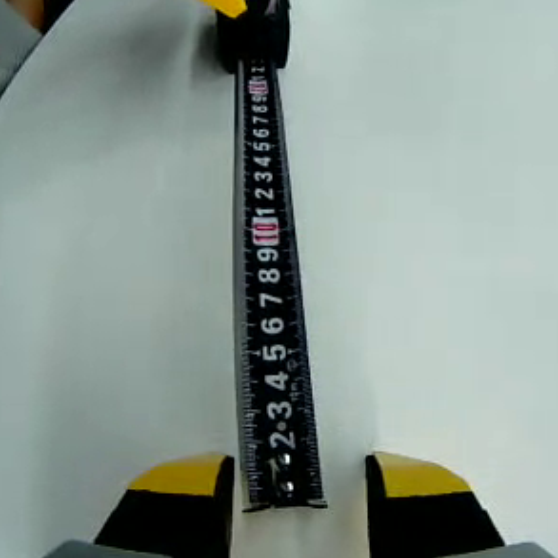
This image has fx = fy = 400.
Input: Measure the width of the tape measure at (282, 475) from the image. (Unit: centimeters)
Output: 2.2 cm or so.
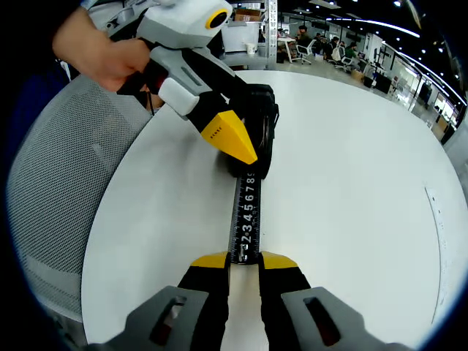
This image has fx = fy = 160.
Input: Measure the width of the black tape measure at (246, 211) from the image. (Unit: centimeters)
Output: 2.2 cm or so.
